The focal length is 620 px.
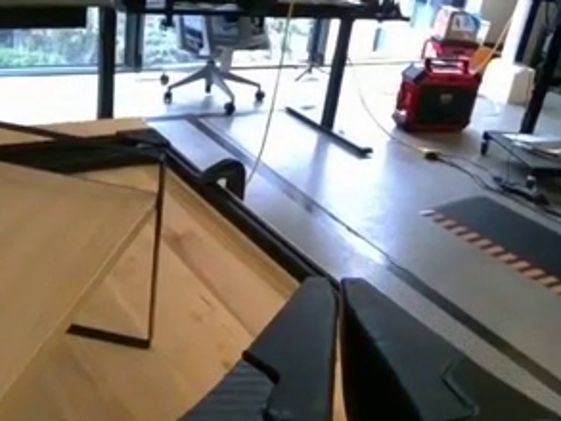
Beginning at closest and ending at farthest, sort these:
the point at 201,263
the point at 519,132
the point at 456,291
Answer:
the point at 201,263 → the point at 456,291 → the point at 519,132

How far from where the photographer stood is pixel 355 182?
3.111m

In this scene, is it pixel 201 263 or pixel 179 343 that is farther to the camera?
pixel 201 263

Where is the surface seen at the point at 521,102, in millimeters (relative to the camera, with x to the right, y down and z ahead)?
(1829, -821, 4705)

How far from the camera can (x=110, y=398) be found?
18.99 inches

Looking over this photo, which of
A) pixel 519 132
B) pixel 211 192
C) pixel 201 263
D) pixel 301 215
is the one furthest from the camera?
pixel 519 132

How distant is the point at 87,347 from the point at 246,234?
0.860ft

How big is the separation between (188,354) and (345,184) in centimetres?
257.3

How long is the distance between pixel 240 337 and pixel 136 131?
0.476 metres

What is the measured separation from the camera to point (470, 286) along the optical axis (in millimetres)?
2382

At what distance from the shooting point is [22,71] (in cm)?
357.8

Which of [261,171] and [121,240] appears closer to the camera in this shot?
[121,240]

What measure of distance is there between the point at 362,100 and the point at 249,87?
2.629 ft

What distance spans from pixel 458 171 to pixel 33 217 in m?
3.244

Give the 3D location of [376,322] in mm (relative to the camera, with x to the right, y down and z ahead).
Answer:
(13, 15, 86)

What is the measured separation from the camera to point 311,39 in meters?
4.152

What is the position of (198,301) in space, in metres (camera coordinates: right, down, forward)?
(-0.081, 0.089, 0.611)

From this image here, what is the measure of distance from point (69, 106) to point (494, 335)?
2382mm

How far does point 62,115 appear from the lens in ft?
10.243

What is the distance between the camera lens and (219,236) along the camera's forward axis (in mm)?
732

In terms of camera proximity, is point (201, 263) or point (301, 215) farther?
point (301, 215)

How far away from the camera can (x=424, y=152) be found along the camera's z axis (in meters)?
3.654

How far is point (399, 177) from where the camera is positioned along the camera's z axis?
128.78 inches
